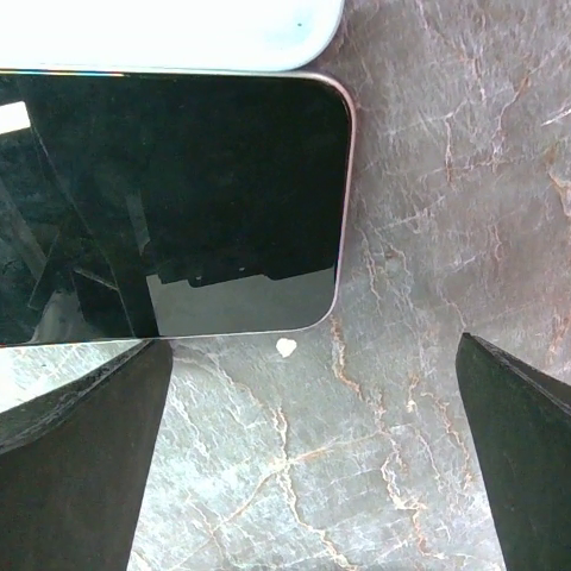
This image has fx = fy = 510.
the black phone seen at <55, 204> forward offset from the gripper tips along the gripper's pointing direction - 1 cm.
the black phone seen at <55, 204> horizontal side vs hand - Left.
